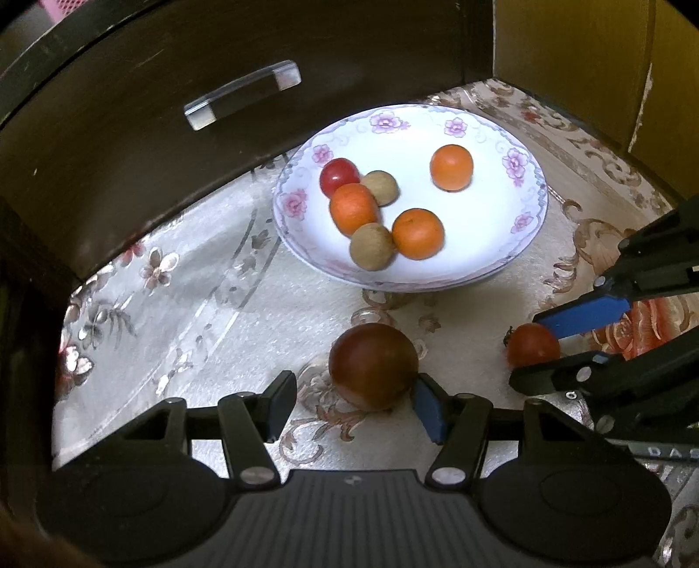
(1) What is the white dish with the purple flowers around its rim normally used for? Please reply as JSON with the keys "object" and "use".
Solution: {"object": "white dish with a floral rim", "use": "holding or serving food"}
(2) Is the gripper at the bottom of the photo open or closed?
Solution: The gripper at the bottom is open, with its two fingers spread apart.
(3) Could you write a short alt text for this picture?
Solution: Two black robot grippers work over a patterned tablecloth beside a floral-rimmed dish of small round fruit-like items.
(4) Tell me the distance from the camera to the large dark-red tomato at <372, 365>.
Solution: Approximately 13.8 cm.
